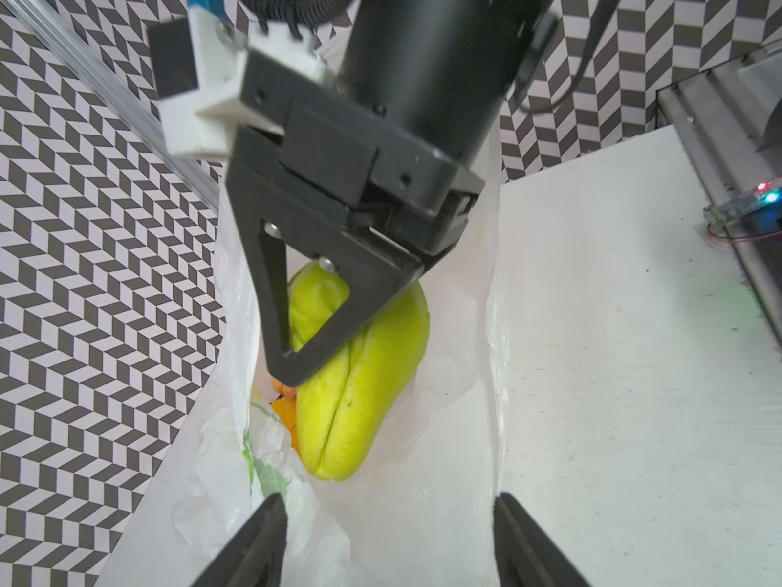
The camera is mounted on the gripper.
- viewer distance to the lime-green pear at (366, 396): 13.4 centimeters
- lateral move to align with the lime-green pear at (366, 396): 0.4 centimeters to the left
